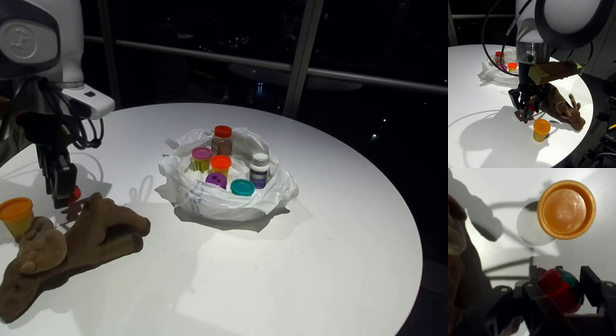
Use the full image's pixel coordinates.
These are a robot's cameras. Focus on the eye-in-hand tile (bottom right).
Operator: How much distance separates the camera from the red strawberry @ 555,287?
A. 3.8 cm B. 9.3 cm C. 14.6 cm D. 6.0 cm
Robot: C.
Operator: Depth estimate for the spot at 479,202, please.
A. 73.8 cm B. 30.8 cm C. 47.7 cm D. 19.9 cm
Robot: D.
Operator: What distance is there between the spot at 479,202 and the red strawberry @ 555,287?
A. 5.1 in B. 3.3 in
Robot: A.
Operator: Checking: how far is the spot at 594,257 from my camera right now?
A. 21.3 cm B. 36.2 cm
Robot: A.
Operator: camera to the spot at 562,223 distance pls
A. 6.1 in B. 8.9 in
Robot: A.
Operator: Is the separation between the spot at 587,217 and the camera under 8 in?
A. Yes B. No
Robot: A.
